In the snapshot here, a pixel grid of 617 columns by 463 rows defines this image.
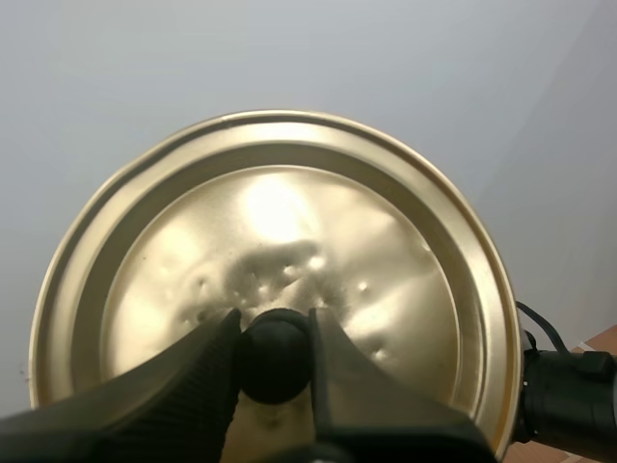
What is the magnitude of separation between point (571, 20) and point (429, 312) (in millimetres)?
525

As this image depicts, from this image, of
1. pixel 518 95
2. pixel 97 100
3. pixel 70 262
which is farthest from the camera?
pixel 518 95

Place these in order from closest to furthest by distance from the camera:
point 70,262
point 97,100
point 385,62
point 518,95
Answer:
1. point 70,262
2. point 97,100
3. point 385,62
4. point 518,95

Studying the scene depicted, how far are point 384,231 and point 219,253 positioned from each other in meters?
0.065

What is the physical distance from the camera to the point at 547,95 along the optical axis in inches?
19.50

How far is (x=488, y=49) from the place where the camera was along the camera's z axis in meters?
0.456

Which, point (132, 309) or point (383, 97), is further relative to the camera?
point (383, 97)

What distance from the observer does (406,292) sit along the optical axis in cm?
14.5

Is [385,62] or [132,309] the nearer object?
[132,309]

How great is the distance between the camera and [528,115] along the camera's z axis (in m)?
0.497

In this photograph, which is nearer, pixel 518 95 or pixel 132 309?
pixel 132 309

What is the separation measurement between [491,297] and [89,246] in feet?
0.483

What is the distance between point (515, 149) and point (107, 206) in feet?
1.701

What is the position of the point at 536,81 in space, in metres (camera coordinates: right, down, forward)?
(0.289, -0.195, 0.485)

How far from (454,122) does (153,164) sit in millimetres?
423

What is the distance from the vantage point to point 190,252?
0.146 meters

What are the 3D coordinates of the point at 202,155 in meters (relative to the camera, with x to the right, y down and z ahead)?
(-0.043, -0.029, 0.143)

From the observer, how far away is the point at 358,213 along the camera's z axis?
5.84 inches

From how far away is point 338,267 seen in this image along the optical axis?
0.147 metres

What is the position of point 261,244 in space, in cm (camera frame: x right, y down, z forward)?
(-2.1, 0.5, 14.6)

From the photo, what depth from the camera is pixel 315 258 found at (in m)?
0.147

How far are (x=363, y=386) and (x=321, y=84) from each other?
1.307ft

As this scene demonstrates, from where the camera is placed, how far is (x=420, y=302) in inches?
5.68
